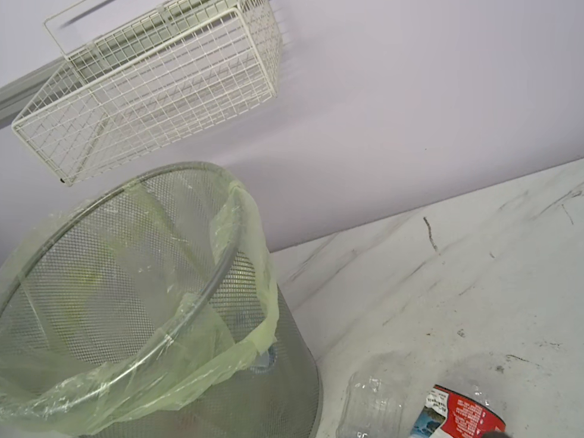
> How far away from the viewer does the surface at (465,206) sit? Round it. Answer in a sentence.
The surface at (465,206) is at a depth of 25 inches.
> Which one is farther, camera-wise: the surface at (21,28) or the surface at (359,176)? Answer in a sentence.
Looking at the surface at (21,28) and the surface at (359,176), the one further back is the surface at (359,176).
> Quick one: depth of the surface at (320,105)? Round it. Answer in a sentence.
In this image, the depth of the surface at (320,105) is roughly 23 inches.
> need distance the surface at (465,206) to the surface at (518,6)
Round it. Answer in a sentence.
The surface at (465,206) and the surface at (518,6) are 10 inches apart.
> Estimate the real-world distance between the surface at (21,28) and the surface at (320,105). Round it. Answer in a sentence.
The Euclidean distance from the surface at (21,28) to the surface at (320,105) measures 16 inches.
> Given the surface at (524,239) and the surface at (427,161), return the one farther from the camera. Answer in a sentence.
Ranking the surface at (524,239) and the surface at (427,161) by depth, the farther comes out as the surface at (427,161).
> Tell me the distance from the viewpoint to the surface at (518,6). Round it. Answer in a sentence.
The distance from the camera to the surface at (518,6) comes out to 20 inches.
